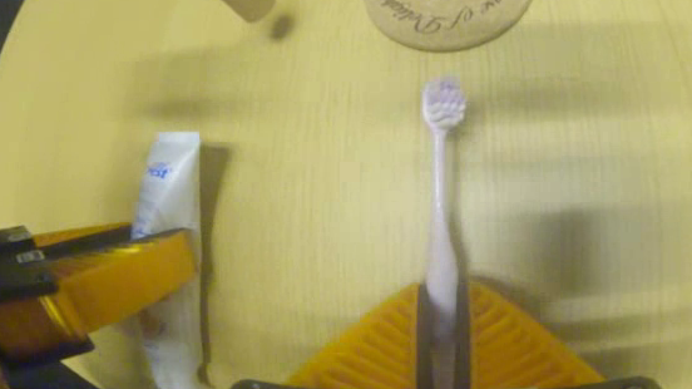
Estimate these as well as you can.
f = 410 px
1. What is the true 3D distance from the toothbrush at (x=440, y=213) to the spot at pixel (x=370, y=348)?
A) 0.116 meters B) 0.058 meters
B
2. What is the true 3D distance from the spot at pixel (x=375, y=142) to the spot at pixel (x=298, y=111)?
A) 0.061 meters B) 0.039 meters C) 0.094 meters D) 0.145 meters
B
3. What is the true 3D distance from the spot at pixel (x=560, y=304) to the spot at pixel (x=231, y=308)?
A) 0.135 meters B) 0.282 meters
A
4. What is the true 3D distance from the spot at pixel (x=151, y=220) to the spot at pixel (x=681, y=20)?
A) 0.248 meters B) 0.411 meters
A
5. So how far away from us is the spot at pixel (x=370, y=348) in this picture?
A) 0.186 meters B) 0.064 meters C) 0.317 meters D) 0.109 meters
D
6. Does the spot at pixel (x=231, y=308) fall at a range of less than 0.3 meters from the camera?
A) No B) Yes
B
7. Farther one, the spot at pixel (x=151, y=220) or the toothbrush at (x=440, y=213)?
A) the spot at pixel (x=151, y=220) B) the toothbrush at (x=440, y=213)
A
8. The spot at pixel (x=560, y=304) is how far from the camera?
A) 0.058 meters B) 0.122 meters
B
